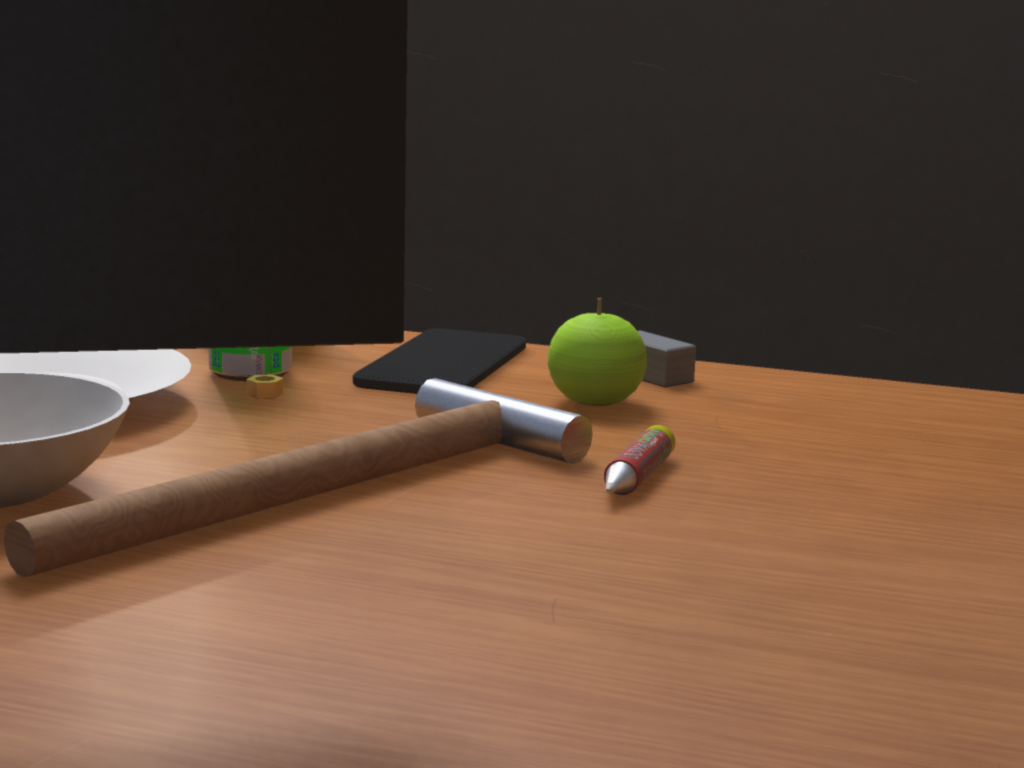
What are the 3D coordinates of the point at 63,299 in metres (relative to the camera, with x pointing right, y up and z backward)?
(-0.165, 0.031, -0.614)

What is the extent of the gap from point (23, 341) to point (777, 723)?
307 mm

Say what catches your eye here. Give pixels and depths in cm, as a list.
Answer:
- hammer [296,475]: 81.3 cm
- marker [639,460]: 85.8 cm

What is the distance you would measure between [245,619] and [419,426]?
221mm

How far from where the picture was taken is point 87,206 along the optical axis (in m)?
0.608

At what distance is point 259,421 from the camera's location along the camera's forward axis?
3.184 feet

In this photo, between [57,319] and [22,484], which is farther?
[22,484]

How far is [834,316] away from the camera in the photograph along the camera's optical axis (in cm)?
140.4

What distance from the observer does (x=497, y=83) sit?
1455 mm

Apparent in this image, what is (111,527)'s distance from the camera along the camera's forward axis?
0.735 m

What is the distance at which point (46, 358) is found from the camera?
1064 mm

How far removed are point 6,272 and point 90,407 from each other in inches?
10.78

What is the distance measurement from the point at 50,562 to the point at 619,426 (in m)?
0.375

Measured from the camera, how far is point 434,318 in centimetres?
152.5

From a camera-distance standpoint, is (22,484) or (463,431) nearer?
(22,484)

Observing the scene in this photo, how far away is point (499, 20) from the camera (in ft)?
4.731

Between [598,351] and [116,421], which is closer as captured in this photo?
[116,421]

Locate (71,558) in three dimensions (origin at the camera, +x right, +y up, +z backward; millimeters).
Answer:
(-190, -75, -724)
